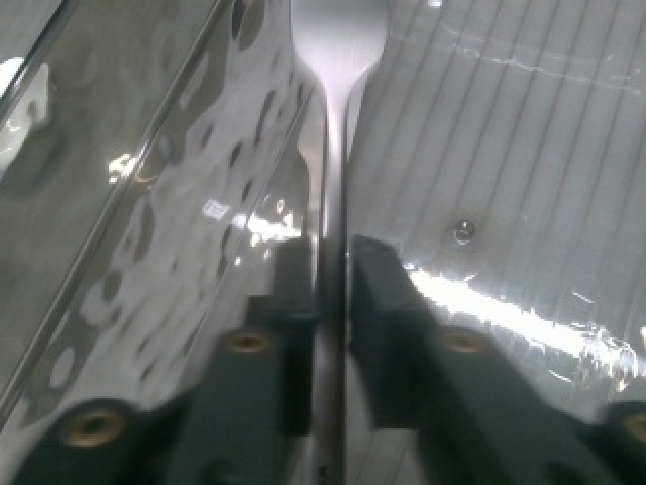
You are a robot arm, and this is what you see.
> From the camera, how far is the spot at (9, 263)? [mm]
117 mm
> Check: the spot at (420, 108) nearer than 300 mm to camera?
yes
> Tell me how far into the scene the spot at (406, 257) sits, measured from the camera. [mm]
159 mm
